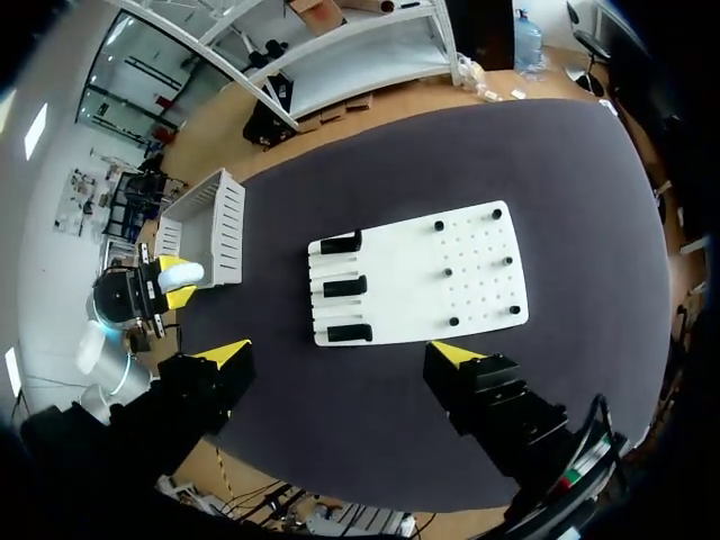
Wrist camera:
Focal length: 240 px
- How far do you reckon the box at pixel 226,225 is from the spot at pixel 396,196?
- 31.6 centimetres
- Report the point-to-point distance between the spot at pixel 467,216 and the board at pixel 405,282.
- 12.0 centimetres
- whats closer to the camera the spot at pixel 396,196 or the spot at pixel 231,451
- the spot at pixel 396,196
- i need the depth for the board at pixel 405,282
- 29.9 centimetres
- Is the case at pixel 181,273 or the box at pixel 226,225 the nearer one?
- the case
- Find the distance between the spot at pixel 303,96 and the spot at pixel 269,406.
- 173.8 centimetres
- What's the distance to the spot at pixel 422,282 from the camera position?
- 29.0 centimetres
